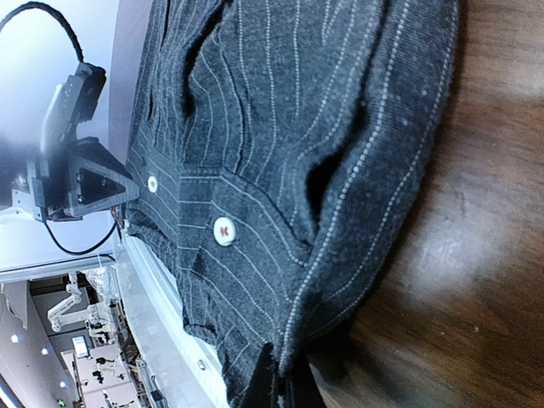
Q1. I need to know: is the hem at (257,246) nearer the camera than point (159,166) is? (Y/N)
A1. Y

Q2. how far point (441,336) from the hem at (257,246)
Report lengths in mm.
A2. 67 millimetres

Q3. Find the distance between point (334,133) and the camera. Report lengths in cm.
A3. 7.0 centimetres

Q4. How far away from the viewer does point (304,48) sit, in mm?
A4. 77 millimetres

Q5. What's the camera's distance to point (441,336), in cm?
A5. 6.4 centimetres

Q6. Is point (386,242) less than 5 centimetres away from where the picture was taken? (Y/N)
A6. N

